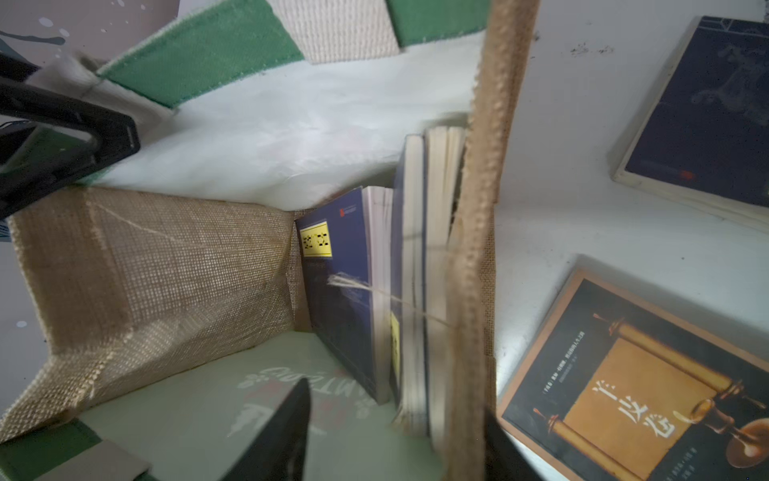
Gripper needs to go left or right to reach the canvas bag at 193,229?
1. left
2. right
=> 1.
Tell me the along-axis distance from the gripper's tips to the canvas bag at 193,229.
1. 0.083 m
2. 0.133 m
=> 2.
